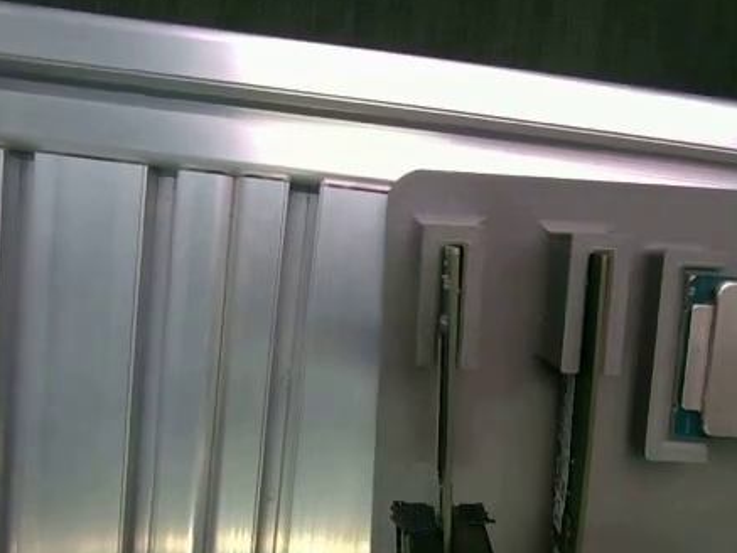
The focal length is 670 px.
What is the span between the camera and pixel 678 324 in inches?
6.77

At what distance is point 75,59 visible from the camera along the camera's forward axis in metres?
0.188

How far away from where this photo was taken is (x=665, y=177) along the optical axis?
0.616 feet

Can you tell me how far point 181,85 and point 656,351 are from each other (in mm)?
149

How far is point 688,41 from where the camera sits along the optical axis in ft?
3.281

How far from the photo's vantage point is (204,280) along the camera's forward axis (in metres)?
0.192

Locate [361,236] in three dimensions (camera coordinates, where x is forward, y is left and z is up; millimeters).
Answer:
(189, 2, 11)

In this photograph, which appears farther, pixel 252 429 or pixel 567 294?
pixel 252 429

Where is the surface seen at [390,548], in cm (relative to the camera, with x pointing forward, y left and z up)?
(18.6, -0.6, -7.8)

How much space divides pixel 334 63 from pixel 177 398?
0.344ft

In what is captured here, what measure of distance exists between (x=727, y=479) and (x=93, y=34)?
8.58 inches

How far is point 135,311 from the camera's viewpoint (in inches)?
7.60

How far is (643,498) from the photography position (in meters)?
0.184

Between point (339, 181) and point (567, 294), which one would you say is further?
point (339, 181)

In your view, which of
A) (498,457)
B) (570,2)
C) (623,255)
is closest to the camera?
(623,255)

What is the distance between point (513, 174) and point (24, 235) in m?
0.138

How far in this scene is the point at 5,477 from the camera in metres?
0.197

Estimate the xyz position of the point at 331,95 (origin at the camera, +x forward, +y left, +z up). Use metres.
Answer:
(0.188, 0.010, 0.050)

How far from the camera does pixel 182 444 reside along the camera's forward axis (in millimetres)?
195

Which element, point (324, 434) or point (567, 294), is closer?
point (567, 294)

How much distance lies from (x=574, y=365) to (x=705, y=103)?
8.7 centimetres

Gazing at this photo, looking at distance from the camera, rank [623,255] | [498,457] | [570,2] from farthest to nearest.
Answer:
[570,2] → [498,457] → [623,255]

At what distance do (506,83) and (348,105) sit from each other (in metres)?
0.045
